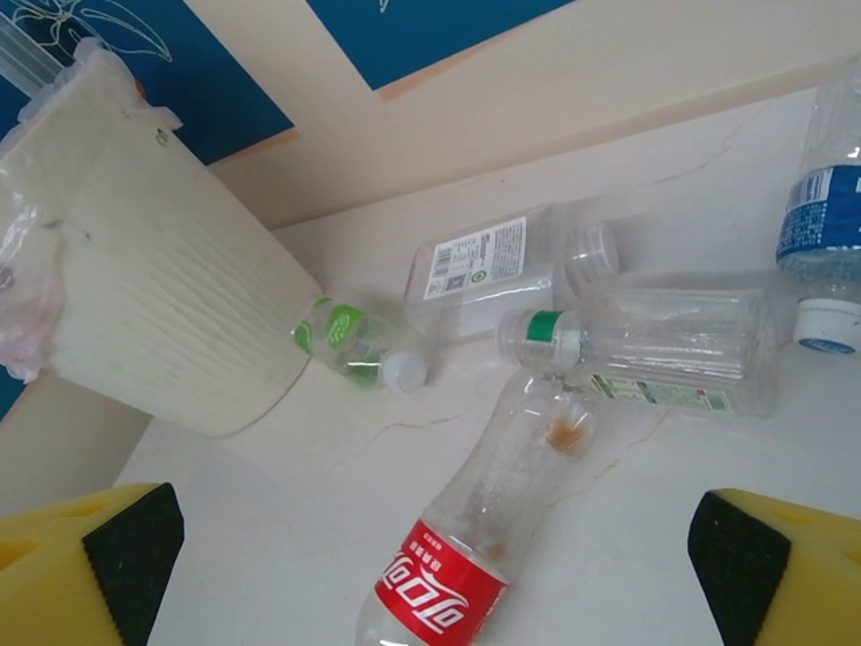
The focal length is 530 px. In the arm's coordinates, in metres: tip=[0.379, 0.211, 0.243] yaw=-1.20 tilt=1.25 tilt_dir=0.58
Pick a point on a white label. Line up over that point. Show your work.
White label: at (486, 256)
Where the gripper would land: below the image
Error right in the image: about -0.060 m
Error up in the image: about 0.272 m
Image right, in the arm's axes = (cos(yaw), sin(yaw)) = (cos(-1.20), sin(-1.20)) = (0.362, -0.932)
Image up, in the arm's axes = (-sin(yaw), cos(yaw)) = (0.932, 0.362)
Move = error right * image right + error up * image up = -0.060 * (0.362, -0.932) + 0.272 * (0.932, 0.362) = (0.232, 0.154) m
New position = tip + move = (0.379, 0.211) + (0.232, 0.154) = (0.611, 0.365) m
Length of the move = sqrt(0.232^2 + 0.154^2) = 0.278 m
Lined up already (within 0.02 m)? 0.278 >= 0.02, so no
